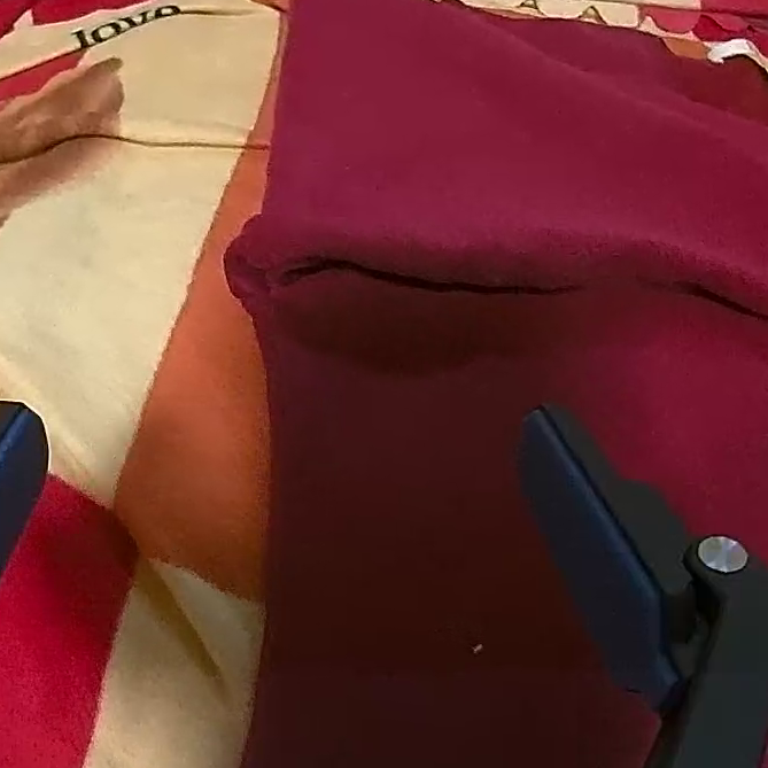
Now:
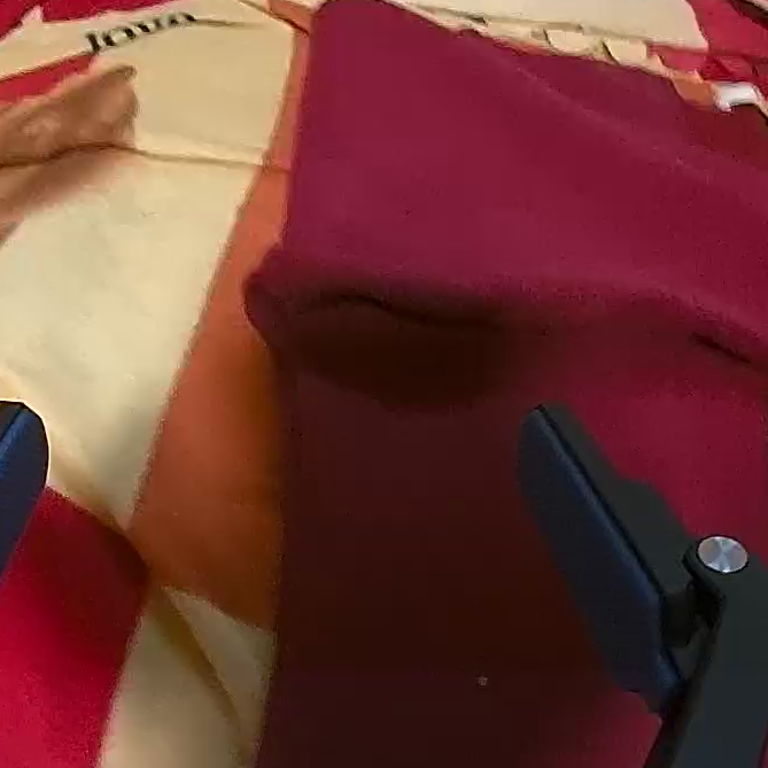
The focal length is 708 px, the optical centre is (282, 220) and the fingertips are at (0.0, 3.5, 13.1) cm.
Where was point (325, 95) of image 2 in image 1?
[299, 68]
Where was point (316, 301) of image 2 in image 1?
[297, 269]
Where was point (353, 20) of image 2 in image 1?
out of view
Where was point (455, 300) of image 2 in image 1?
[441, 261]
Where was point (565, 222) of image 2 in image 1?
[550, 178]
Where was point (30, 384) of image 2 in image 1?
[20, 367]
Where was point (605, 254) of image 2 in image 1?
[594, 208]
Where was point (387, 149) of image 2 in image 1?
[365, 118]
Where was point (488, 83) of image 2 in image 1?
[472, 51]
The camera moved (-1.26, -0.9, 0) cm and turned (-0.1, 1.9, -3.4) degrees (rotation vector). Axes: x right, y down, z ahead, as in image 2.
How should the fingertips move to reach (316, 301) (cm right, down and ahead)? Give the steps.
Same point in image 1: (297, 269)
Lens distortion: small
Corrected for the turn = (297, 269) rotated by (0.1, -1.9, 3.4) degrees = (271, 268)
Shift in x = 271 - 316 = -45 px
Pixels from centre = 271 - 282 = -11 px
Depth = (focal length * move right - pixels from centre * move ahead) / shift = (708 * (-1.26) - (-11) * 0) / (-45) = (-892.08 - 0) / (-45) = -892.08 / (-45) = 19.8 cm
Right of the camera = (x - centre x) * depth / focal length = (316 - 282) * 19.8 / 708 = 1.0 cm
Down from the camera = (y - centre y) * depth / focal length = (301 - 220) * 19.8 / 708 = 2.3 cm
From the fingertips = (right, down, depth) - fingertips = (1.0, 2.3, 19.8) - (0.0, 3.5, 13.1) = (1.0, -1.2, 6.7) cm
Would closing now pinch that exact spot? no
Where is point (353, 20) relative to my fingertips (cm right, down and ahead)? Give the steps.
Same point in image 1: out of view, so can't triangulate
Estimated depth ≈ 25.9 cm
Right of the camera ≈ 2.7 cm
Down from the camera ≈ -7.6 cm
From the fingertips = (right, down, depth) - fingertips = (2.7, -7.6, 25.9) - (0.0, 3.5, 13.1) = (2.7, -11.1, 12.8) cm
Would closing now pinch that exact spot? no
